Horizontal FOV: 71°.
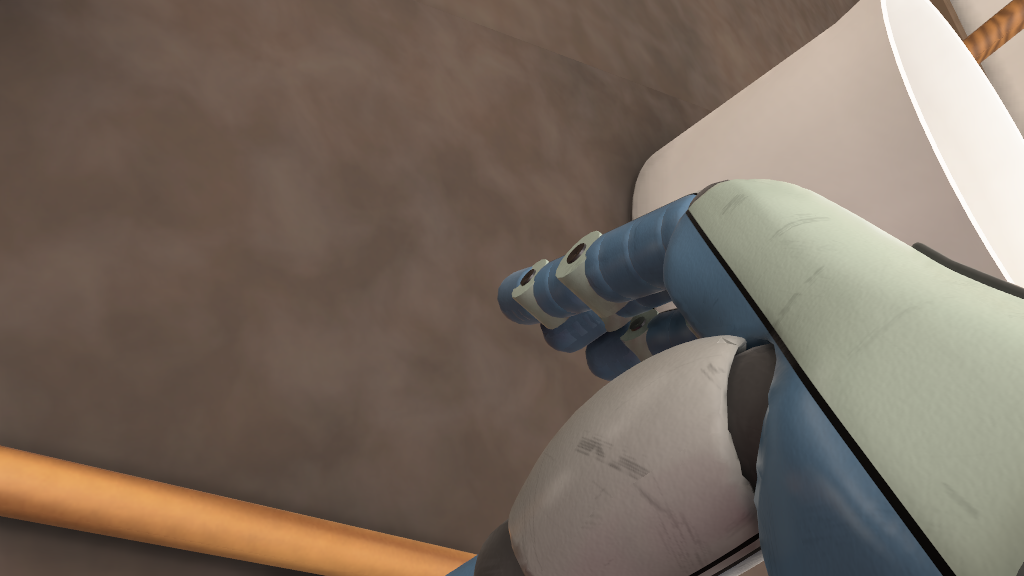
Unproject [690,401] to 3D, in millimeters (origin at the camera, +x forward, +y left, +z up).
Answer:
(76, -19, -12)

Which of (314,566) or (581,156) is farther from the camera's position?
(581,156)

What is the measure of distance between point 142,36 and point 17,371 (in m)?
0.177

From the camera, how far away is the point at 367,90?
442 millimetres

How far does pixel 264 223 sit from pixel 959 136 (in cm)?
57.9

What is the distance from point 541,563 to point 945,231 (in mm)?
395

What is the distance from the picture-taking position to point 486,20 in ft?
1.857

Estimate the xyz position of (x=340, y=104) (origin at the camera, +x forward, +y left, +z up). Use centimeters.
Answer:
(42.3, 10.0, 10.7)

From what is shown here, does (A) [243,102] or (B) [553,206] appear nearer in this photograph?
(A) [243,102]

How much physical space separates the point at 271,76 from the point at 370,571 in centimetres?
26.4

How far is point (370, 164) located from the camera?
1.381 ft

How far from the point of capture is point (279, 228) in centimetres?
36.5

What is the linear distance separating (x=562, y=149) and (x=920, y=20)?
11.77 inches

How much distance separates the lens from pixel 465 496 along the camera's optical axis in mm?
378

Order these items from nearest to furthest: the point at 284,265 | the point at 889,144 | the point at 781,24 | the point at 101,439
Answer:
the point at 101,439 → the point at 284,265 → the point at 889,144 → the point at 781,24

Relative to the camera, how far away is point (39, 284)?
11.21 inches

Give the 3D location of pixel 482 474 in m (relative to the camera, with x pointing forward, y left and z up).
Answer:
(0.391, 0.016, -0.101)

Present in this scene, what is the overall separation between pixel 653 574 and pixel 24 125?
0.330 meters

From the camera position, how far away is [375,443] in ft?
1.166

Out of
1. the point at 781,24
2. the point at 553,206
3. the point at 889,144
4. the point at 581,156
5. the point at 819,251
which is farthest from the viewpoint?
the point at 781,24

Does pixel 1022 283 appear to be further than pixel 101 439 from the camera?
Yes

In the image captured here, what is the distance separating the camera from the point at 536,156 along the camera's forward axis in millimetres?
529

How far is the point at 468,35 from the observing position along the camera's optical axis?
0.530 metres
